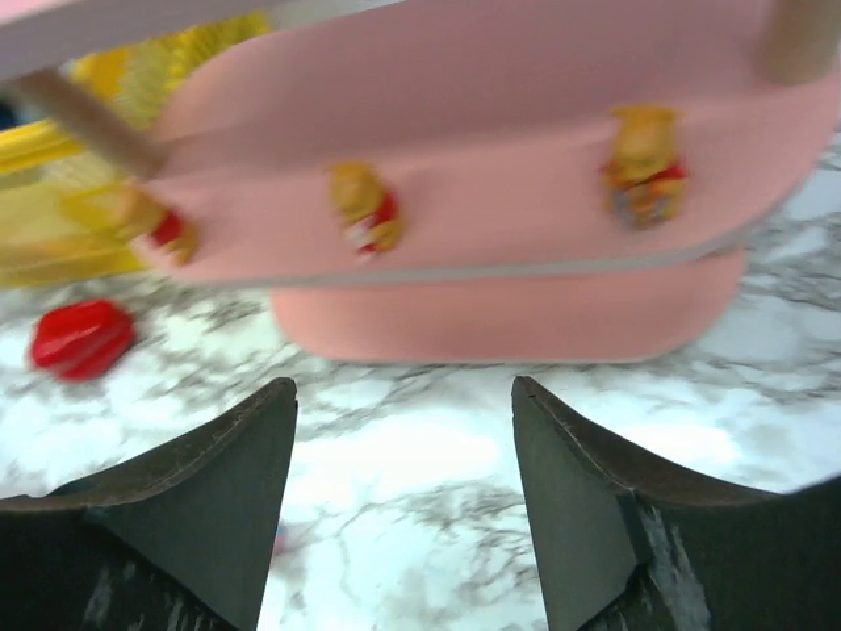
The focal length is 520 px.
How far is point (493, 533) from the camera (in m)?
0.382
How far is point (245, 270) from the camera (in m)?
0.282
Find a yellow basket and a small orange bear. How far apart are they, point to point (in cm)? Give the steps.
Yellow basket: pixel (59, 189), depth ≈ 38.9 cm
Small orange bear: pixel (644, 174), depth ≈ 19.3 cm
Gap across the image ≈ 36.4 cm
Depth gap = 38.9 − 19.3 = 19.6 cm
Distance = √(gap across the image² + depth gap²) = √(36.4² + 19.6²) = 41.3 cm
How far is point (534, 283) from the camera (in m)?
0.401
